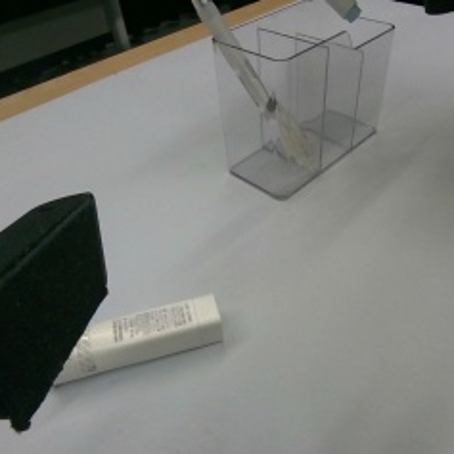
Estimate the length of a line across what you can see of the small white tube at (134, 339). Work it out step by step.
Physical size ≈ 2.3 cm
Edge pixels: (128, 317), (140, 361)
Size in the image = √((140 - 128)² + (361 - 317)²) = 46 px
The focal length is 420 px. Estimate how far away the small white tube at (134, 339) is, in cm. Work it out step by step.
Depth = focal length · physical size / size in the image = 420 · 2.3 / 46 = 21.0 cm
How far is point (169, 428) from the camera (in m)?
0.19
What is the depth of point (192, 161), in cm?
34.0
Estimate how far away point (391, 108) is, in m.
0.39
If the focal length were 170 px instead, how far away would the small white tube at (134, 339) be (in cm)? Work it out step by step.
Depth = focal length · physical size / size in the image = 170 · 2.3 / 46 = 8.5 cm
